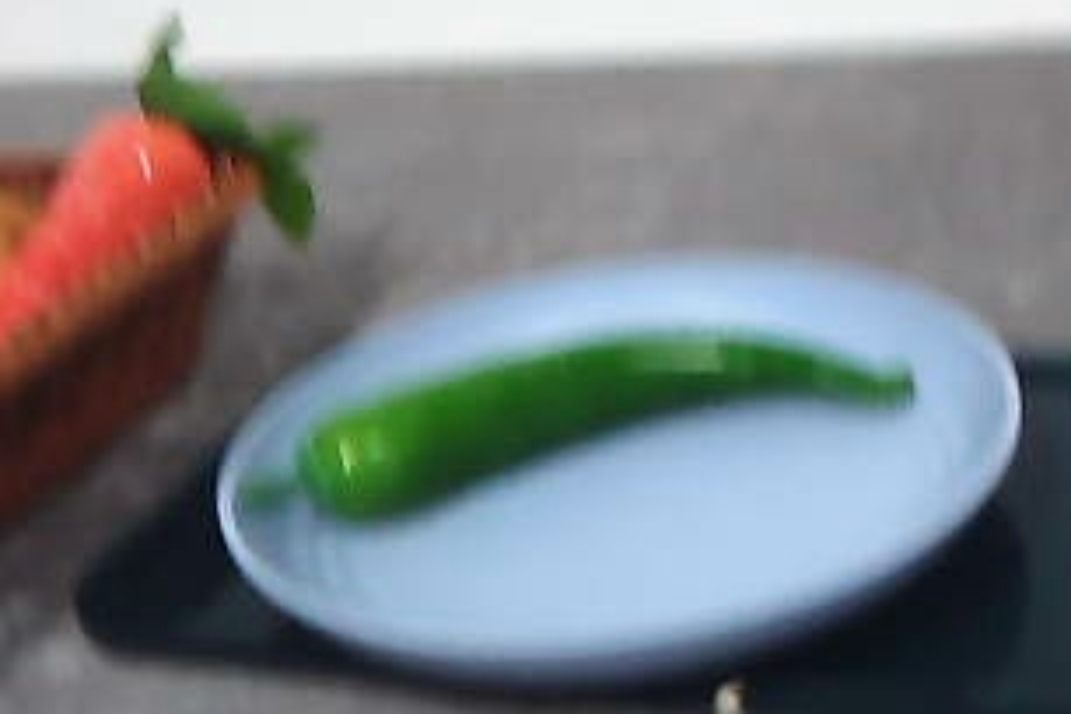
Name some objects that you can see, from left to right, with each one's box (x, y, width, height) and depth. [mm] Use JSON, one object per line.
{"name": "green chili pepper", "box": [136, 18, 179, 224], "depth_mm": 533}
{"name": "light blue plate", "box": [217, 256, 801, 430], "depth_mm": 390}
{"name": "green chili pepper", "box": [242, 332, 672, 186], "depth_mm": 405}

